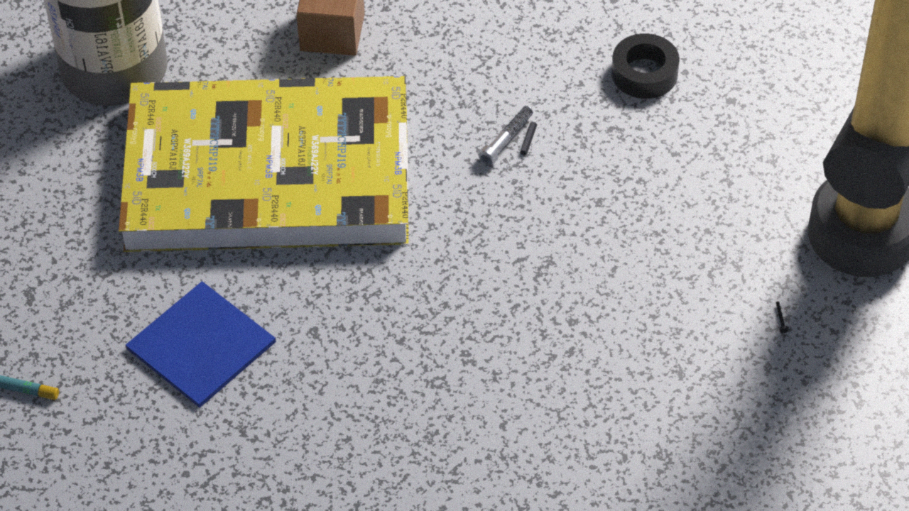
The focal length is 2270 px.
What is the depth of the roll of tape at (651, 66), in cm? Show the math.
Actual span ≈ 5.4 cm
Opposite edges: (611, 66), (678, 66)
Span in the image = 678 - 611 = 67 px
Distance = focal length × actual span / span in the image = 2270 × 5.4 / 67 = 183.0 cm
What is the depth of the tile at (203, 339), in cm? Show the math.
Actual span ≈ 7.9 cm
Opposite edges: (161, 377), (238, 310)
Span in the image = √((238 - 161)² + (377 - 310)²) = 102 px
Distance = focal length × actual span / span in the image = 2270 × 7.9 / 102 = 175.8 cm
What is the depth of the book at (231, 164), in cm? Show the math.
Actual span ≈ 21.9 cm
Opposite edges: (124, 167), (406, 160)
Span in the image = √((406 - 124)² + (167 - 160)²) = 282 px
Distance = focal length × actual span / span in the image = 2270 × 21.9 / 282 = 176.3 cm
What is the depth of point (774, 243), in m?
1.75
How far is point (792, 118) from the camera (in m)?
1.82
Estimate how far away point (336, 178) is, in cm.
175.6
